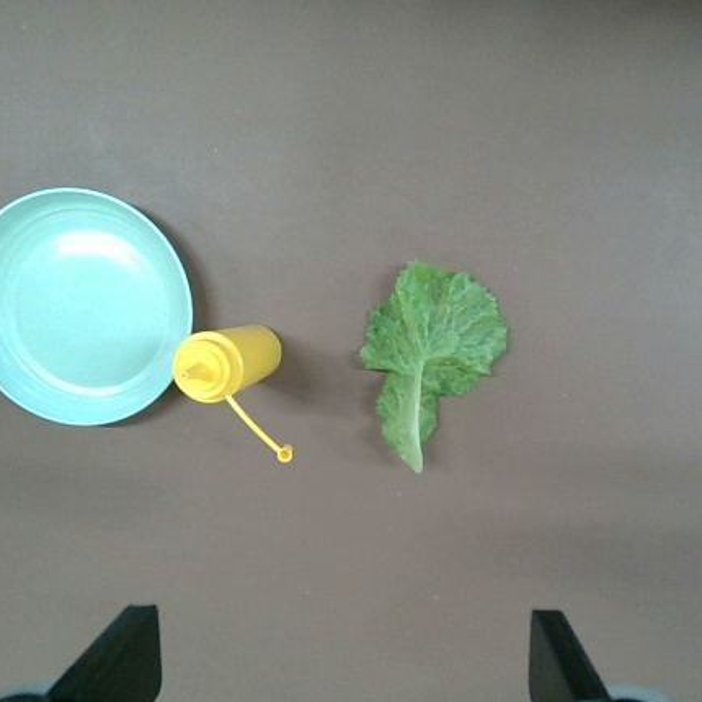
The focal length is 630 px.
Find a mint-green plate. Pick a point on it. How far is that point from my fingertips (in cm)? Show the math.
Where the fingertips would meet: pixel (350, 624), depth: about 16.4 cm
Mint-green plate: pixel (74, 286), depth: about 54.3 cm
Ahead = object depth - fingertip depth = 54.3 - 16.4 = 37.9 cm
Right of the fingertips: about -26.4 cm
Down from the fingertips: about -15.3 cm
Straight-line distance = sqrt(ahead^2 + right^2 + down^2) = sqrt(37.9^2 + (-26.4)^2 + (-15.3)^2) = 48.7 cm
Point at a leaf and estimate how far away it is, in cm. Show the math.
Position in the image: (438, 335)
Opposite edges: (379, 415), (475, 281)
Span in pixels = sqrt((475 - 379)^2 + (415 - 281)^2) = 165 px
True span: about 13.9 cm
Depth = focal length * true span / span in pixels = 630 * 13.9 / 165 = 53.1 cm
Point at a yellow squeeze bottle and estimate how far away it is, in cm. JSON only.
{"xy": [219, 363], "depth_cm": 40.4}
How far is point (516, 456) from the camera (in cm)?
56.4
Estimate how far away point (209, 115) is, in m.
0.53
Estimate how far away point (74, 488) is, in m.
0.58
